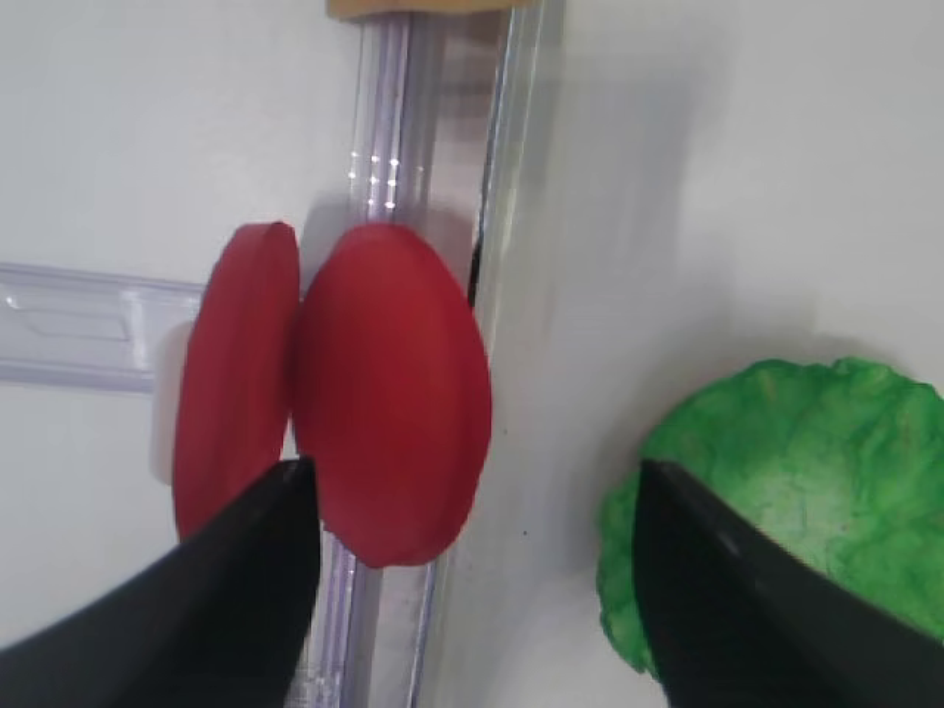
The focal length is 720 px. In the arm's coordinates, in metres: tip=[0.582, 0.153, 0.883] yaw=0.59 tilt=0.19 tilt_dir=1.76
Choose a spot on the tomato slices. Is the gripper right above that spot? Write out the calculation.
Tomato slices: at (393, 391)
Spot straight below the gripper: (468, 436)
Gap right in the image ≈ -0.016 m
Gap up in the image ≈ 0.007 m
Image right, in the arm's axes = (cos(yaw), sin(yaw)) = (cos(0.59), sin(0.59)) = (0.831, 0.556)
Image up, in the arm's axes = (-sin(yaw), cos(yaw)) = (-0.556, 0.831)
Move = gap right × image right + gap up × image up = -0.016 × (0.831, 0.556) + 0.007 × (-0.556, 0.831) = (-0.017, -0.003) m
Target = tip + move = (0.582, 0.153) + (-0.017, -0.003) = (0.565, 0.150) m
Length of the move = √((-0.017)² + (-0.003)²) = 0.017 m
Lined up (within 0.02 m)? 0.017 < 0.02, so yes
